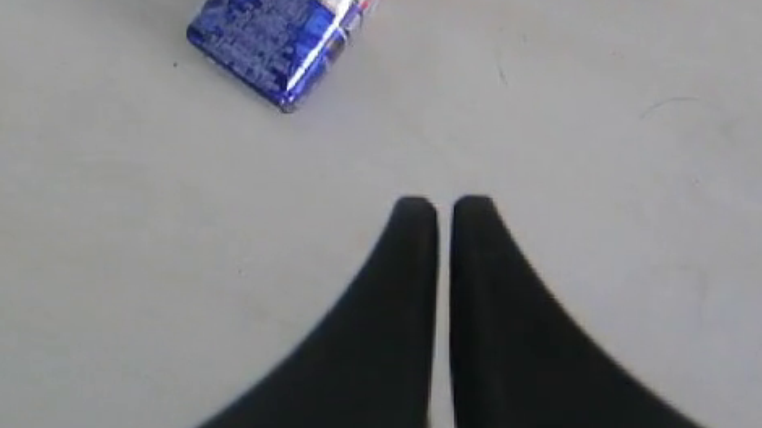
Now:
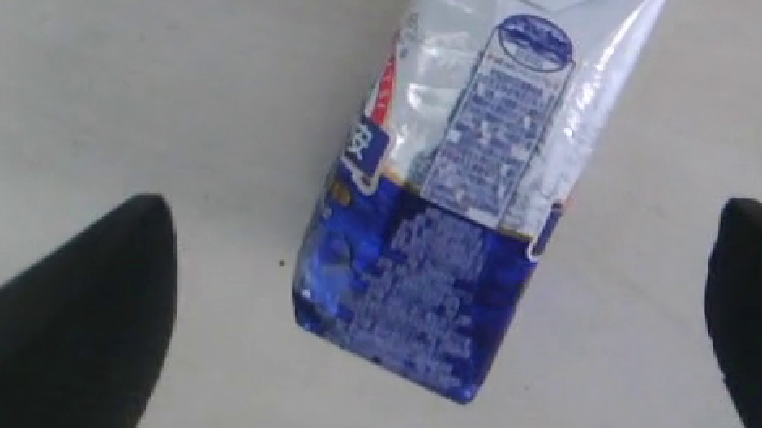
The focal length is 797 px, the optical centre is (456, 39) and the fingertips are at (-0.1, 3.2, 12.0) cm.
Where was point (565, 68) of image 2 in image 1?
out of view
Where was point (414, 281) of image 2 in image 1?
[263, 19]
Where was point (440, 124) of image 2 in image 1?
out of view
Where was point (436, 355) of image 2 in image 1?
[267, 68]
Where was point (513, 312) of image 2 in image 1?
[319, 56]
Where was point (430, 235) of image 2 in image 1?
out of view
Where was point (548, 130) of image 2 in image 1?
out of view
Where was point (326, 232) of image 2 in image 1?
out of view
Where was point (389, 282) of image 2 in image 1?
[248, 17]
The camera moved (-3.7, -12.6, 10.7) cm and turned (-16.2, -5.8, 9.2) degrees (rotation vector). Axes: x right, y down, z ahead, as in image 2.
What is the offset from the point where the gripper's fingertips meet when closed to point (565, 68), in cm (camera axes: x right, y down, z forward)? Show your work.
Same point in image 1: out of view, so can't triangulate
Depth ≈ 16.1 cm
Right of the camera = (x - centre x) × depth / focal length = (565 - 456) × 16.1 / 797 = 2.2 cm
Down from the camera = (y - centre y) × depth / focal length = (68 - 39) × 16.1 / 797 = 0.6 cm
Offset = (right, down, depth) - fingertips = (2.2, 0.6, 16.1) - (-0.1, 3.2, 12.0) = (2.3, -2.6, 4.1) cm
Between the fingers? no
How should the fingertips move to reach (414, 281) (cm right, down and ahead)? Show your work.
Same point in image 1: (263, 19)
Lens distortion: small
With the camera's turn undone = (263, 19) rotated by (16.2, 5.8, -9.2) degrees = (321, -185)
Parallax in y = -185 - 281 = -466 px
Pixels from centre = -185 - 39 = -224 px
Depth = (focal length × move down - pixels from centre × move ahead) / parallax = (797 × (-12.6) - (-224) × 10.7) / (-466) = (-10042.2 - (-2396.8)) / (-466) = -7645.4 / (-466) = 16.4 cm
Right of the camera = (x - centre x) × depth / focal length = (414 - 456) × 16.4 / 797 = -0.9 cm
Down from the camera = (y - centre y) × depth / focal length = (281 - 39) × 16.4 / 797 = 5.0 cm
Offset = (right, down, depth) - fingertips = (-0.9, 5.0, 16.4) - (-0.1, 3.2, 12.0) = (-0.8, 1.8, 4.4) cm
Between the fingers? no
